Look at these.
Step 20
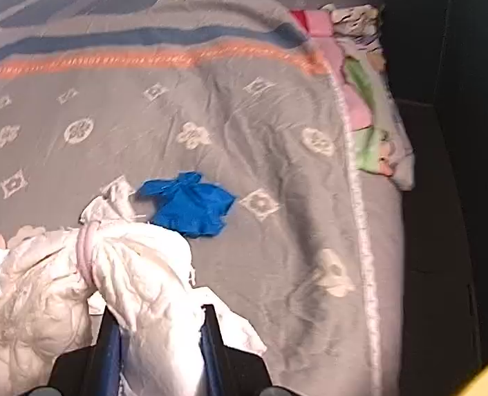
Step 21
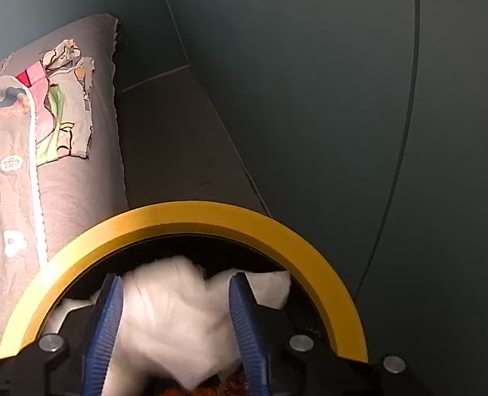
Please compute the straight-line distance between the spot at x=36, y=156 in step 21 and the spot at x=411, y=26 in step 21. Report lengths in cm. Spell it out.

Fifty-five centimetres

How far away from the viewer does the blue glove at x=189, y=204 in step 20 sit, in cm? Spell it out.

Forty-one centimetres

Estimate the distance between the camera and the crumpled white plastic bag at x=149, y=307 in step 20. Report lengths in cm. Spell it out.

Eleven centimetres

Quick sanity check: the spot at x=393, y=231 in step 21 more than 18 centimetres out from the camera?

Yes

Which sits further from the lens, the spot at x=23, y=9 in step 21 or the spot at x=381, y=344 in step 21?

The spot at x=23, y=9 in step 21

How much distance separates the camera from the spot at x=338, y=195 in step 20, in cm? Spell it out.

Forty-four centimetres

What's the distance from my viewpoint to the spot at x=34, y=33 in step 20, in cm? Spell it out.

Eighty centimetres

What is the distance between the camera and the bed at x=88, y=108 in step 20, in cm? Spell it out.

Fifty-nine centimetres

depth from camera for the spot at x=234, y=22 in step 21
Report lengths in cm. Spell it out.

Fifty-three centimetres

